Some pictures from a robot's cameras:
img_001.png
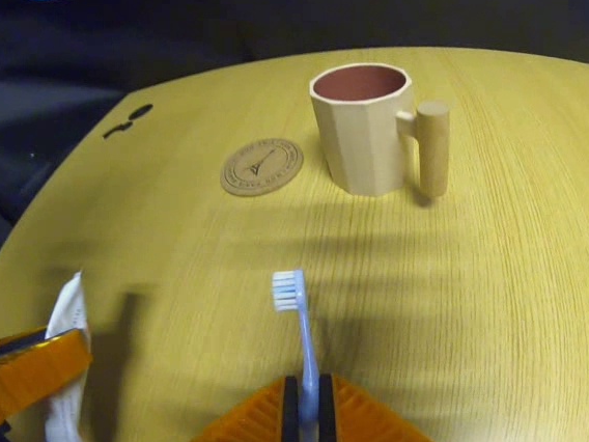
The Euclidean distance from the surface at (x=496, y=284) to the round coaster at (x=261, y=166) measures 24 cm.
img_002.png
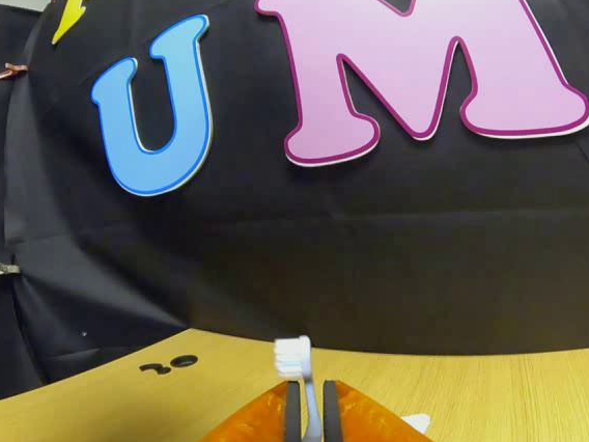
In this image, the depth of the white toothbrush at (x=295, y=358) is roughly 13 cm.
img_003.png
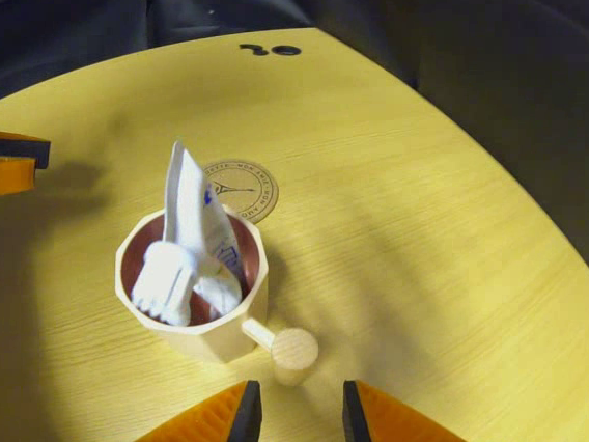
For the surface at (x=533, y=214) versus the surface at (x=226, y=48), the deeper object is the surface at (x=226, y=48).
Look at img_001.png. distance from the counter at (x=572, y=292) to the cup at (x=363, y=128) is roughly 19 cm
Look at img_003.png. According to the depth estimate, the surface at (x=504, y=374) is 18 cm from the camera.
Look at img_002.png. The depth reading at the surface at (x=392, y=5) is 28 cm.
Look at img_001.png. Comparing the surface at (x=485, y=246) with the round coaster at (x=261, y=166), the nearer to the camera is the surface at (x=485, y=246).
